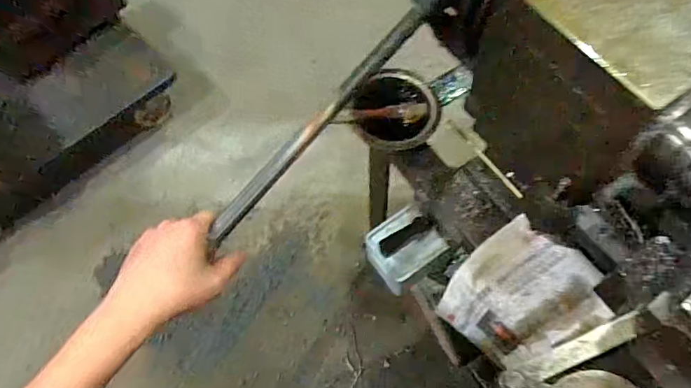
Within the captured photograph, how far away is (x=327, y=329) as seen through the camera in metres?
1.248

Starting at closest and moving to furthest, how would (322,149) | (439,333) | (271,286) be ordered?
1. (439,333)
2. (271,286)
3. (322,149)

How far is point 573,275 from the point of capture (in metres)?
0.523

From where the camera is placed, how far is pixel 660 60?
0.339 metres

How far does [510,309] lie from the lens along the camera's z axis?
579 mm

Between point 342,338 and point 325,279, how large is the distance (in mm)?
200

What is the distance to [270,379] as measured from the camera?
3.998 feet

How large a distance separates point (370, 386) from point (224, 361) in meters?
0.392

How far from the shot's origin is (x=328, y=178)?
4.810 ft

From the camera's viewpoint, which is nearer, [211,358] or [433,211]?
[433,211]

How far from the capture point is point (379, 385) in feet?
3.916

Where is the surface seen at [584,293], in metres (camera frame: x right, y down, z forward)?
(0.282, 0.117, 0.514)

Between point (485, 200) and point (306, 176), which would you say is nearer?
point (485, 200)

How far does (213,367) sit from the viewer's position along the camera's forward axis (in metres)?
1.204

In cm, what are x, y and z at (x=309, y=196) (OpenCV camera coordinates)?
(-11.2, 1.0, 143.3)

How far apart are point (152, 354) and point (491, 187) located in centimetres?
94.8

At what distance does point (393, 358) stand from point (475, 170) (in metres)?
0.770

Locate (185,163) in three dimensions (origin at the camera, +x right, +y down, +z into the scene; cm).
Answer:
(-51.9, -10.0, 152.1)

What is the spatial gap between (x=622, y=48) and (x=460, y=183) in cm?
31.1

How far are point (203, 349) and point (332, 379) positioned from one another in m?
0.351

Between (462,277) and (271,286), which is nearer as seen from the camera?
(462,277)

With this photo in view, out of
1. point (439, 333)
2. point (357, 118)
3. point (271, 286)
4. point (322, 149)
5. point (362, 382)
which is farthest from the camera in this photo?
point (322, 149)

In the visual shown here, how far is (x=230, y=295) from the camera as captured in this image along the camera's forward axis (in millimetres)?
1299
